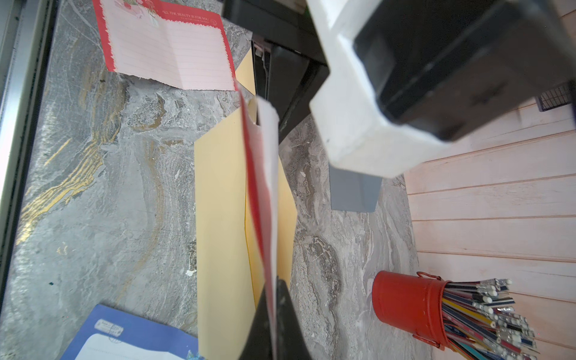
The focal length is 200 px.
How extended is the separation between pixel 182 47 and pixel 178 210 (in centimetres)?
21.6

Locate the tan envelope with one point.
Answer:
(217, 217)

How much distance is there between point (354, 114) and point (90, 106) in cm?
28.4

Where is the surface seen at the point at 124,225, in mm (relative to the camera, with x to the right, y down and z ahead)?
(-164, 48, 217)

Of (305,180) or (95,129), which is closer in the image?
(95,129)

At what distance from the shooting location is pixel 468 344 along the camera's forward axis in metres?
0.287

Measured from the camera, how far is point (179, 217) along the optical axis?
0.247 m

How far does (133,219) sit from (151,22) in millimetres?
243

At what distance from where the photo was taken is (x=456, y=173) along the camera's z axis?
0.502m

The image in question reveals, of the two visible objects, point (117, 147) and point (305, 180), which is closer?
point (117, 147)

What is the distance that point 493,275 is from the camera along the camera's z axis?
1.439ft

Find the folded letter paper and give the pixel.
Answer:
(268,140)

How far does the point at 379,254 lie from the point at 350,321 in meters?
0.150

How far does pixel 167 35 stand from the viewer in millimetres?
281

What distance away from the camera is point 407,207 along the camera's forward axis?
1.799ft

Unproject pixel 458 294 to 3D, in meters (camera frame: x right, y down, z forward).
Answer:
(0.278, 0.166, 0.306)

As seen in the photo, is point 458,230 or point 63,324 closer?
point 63,324

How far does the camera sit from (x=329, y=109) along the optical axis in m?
0.066

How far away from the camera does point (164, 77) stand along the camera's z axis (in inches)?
10.31
